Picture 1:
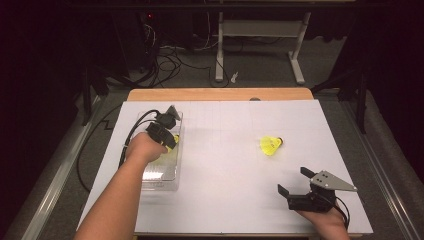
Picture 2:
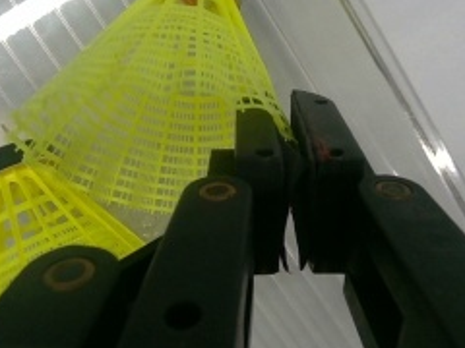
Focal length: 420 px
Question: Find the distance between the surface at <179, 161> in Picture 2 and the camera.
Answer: 11.2 cm

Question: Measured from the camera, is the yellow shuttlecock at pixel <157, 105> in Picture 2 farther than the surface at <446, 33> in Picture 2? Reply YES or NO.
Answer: NO

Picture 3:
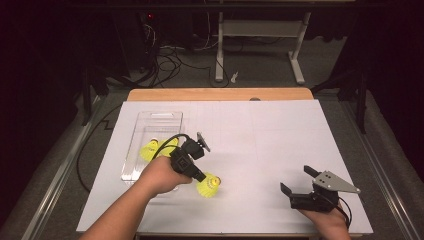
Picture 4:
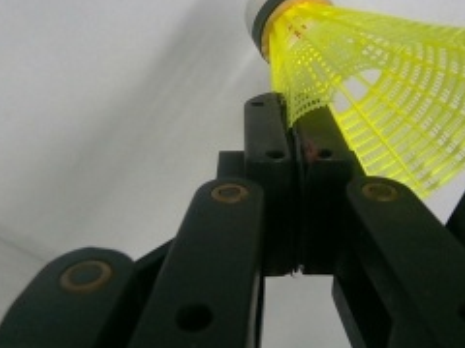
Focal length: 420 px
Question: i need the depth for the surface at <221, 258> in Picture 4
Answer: 6.4 cm

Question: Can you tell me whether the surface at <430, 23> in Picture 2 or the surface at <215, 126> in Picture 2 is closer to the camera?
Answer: the surface at <215, 126> in Picture 2

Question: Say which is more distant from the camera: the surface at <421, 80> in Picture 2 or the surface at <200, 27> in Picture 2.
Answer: the surface at <421, 80> in Picture 2

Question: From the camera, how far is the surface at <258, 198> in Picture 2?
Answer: 8.3 cm

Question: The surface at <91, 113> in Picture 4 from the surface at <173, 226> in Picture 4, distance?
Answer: 5.5 cm

